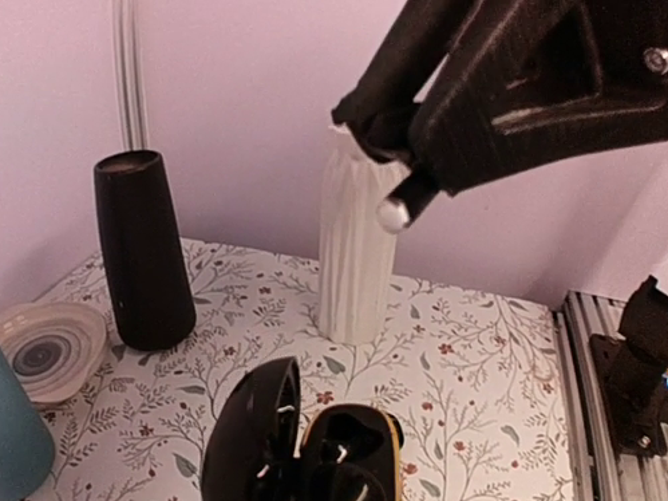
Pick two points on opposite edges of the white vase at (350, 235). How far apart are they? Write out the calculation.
True size ≈ 7.8 cm
Edge pixels: (320, 231), (395, 243)
Apparent size = √((395 - 320)² + (243 - 231)²) = 76 px
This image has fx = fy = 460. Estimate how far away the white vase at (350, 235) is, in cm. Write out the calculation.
Distance from the camera = focal length · true size / apparent size = 460 · 7.8 / 76 = 47.2 cm
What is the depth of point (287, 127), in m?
0.635
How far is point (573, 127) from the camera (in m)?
0.080
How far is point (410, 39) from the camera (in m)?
0.079
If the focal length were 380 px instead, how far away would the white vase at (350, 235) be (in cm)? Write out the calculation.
Distance from the camera = focal length · true size / apparent size = 380 · 7.8 / 76 = 39.0 cm
